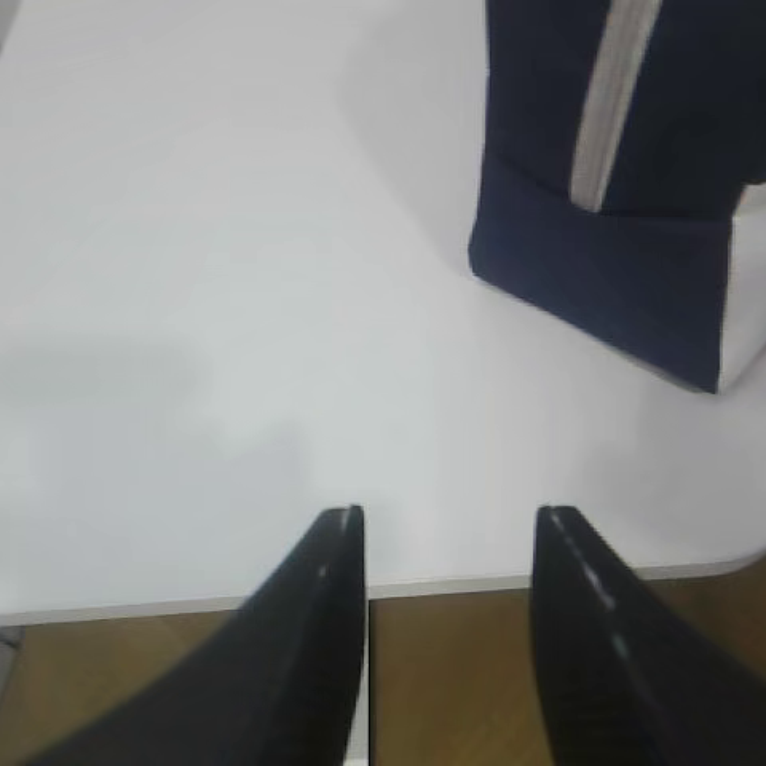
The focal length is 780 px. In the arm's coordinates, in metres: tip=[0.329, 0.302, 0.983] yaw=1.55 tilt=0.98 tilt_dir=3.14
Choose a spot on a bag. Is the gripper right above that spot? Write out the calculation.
Bag: at (627, 254)
Where the gripper would land: (459, 761)
Gap right in the image ≈ 0.063 m
Gap up in the image ≈ 0.151 m
Image right, in the arm's axes = (cos(yaw), sin(yaw)) = (cos(1.55), sin(1.55)) = (0.021, 1.000)
Image up, in the arm's axes = (-sin(yaw), cos(yaw)) = (-1.000, 0.021)
Move = gap right × image right + gap up × image up = 0.063 × (0.021, 1.000) + 0.151 × (-1.000, 0.021) = (-0.150, 0.066) m
New position = tip + move = (0.329, 0.302) + (-0.150, 0.066) = (0.179, 0.368) m
Distance to move = √((-0.150)² + 0.066²) = 0.164 m
Lined up (within 0.02 m)? 0.164 ≥ 0.02, so no
